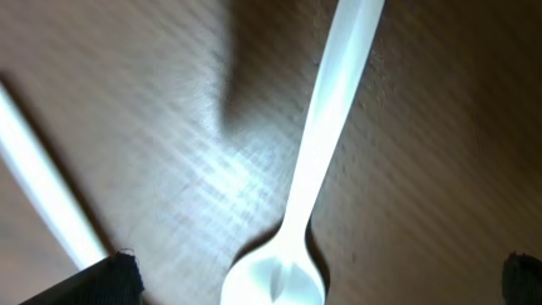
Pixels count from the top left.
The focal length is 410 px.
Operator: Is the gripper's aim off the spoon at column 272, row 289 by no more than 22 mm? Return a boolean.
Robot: false
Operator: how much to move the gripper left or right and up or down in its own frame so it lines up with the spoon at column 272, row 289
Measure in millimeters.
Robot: Go 15 mm left and 45 mm down.
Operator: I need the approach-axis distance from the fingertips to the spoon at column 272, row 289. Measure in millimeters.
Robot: That'd be 38 mm.
